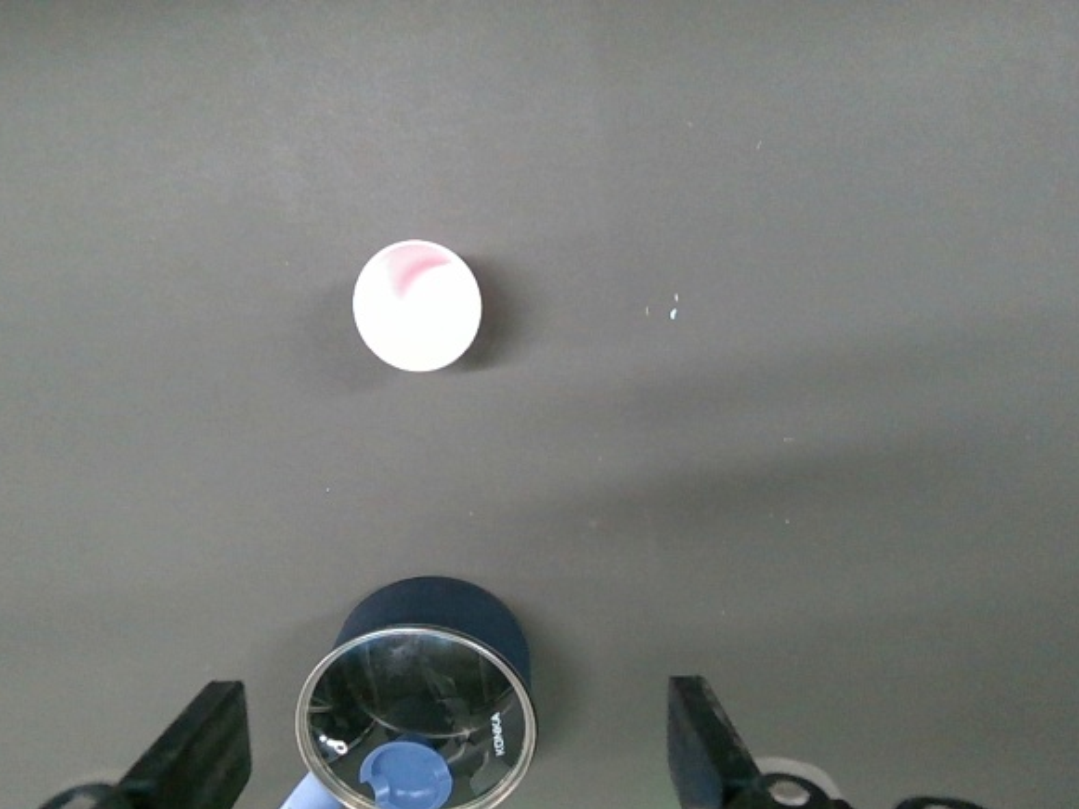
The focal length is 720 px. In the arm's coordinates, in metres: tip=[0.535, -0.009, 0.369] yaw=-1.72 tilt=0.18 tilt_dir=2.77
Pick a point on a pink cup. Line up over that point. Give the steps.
Pink cup: at (415, 307)
Where the gripper would land: (512, 404)
Offset right in the image ≈ -0.059 m
Offset up in the image ≈ 0.074 m
Image right, in the arm's axes = (cos(yaw), sin(yaw)) = (cos(-1.72), sin(-1.72)) = (-0.149, -0.989)
Image up, in the arm's axes = (-sin(yaw), cos(yaw)) = (0.989, -0.149)
Move = offset right * image right + offset up * image up = -0.059 * (-0.149, -0.989) + 0.074 * (0.989, -0.149) = (0.082, 0.047) m
Goal = tip + move = (0.535, -0.009) + (0.082, 0.047) = (0.617, 0.038) m
Distance to move = sqrt(0.082^2 + 0.047^2) = 0.095 m
Lined up to begin with (within 0.02 m)? 0.095 >= 0.02, so no
